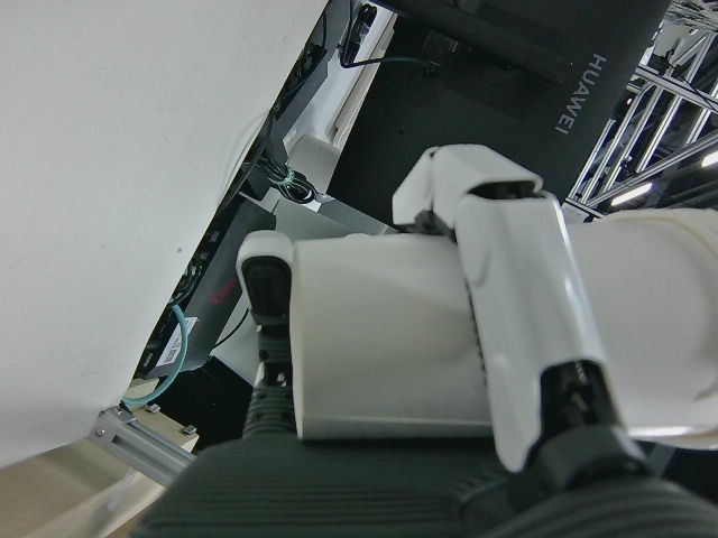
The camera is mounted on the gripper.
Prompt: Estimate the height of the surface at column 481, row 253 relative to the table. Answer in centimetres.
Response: 23.4

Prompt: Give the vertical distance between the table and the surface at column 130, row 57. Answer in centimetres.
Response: 0.0

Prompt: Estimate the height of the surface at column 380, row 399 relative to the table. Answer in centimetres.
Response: 23.1

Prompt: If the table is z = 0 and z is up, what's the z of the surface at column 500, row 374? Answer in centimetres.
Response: 24.6

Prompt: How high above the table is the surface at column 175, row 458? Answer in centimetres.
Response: 8.9

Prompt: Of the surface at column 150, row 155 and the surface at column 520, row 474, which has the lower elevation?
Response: surface at column 150, row 155

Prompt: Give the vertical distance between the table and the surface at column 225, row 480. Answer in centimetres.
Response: 21.4

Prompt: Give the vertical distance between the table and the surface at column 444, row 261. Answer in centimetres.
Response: 23.0

